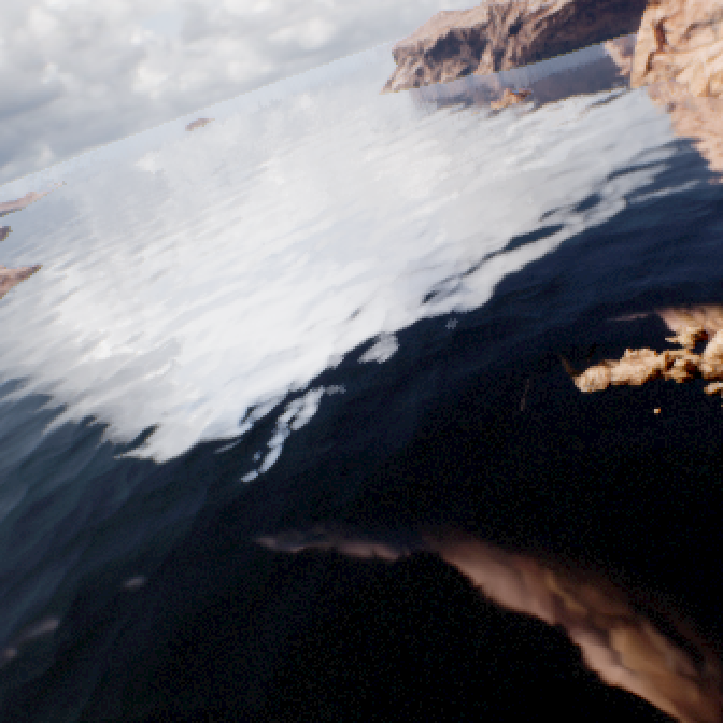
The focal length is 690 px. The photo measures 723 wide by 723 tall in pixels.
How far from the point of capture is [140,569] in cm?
4437

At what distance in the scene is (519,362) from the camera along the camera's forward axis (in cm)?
4949

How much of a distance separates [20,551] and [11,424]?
89.7ft

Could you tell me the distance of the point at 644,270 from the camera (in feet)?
181

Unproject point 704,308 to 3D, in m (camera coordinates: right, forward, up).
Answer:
(24.33, 46.74, 3.71)

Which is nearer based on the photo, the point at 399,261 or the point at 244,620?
the point at 244,620

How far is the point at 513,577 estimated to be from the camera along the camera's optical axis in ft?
107

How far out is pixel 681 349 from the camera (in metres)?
43.6

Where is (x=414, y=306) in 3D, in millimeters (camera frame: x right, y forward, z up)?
(5251, 65132, 5152)

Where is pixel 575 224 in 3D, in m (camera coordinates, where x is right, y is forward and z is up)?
(22.01, 68.77, 13.87)

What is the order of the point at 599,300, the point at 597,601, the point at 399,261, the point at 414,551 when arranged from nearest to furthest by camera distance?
1. the point at 597,601
2. the point at 414,551
3. the point at 599,300
4. the point at 399,261

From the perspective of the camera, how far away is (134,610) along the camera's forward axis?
41.1 meters

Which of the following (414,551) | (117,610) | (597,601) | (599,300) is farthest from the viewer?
(599,300)

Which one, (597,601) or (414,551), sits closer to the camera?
(597,601)

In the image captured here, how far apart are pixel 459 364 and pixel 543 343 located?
6545 mm

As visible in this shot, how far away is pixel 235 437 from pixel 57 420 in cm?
2654

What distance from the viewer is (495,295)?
199ft

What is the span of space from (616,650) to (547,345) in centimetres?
2663

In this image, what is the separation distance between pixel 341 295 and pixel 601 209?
28.7 metres

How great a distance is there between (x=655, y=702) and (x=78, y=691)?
94.4ft

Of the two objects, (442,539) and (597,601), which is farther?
(442,539)

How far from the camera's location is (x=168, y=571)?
1698 inches

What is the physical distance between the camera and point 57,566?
48170mm
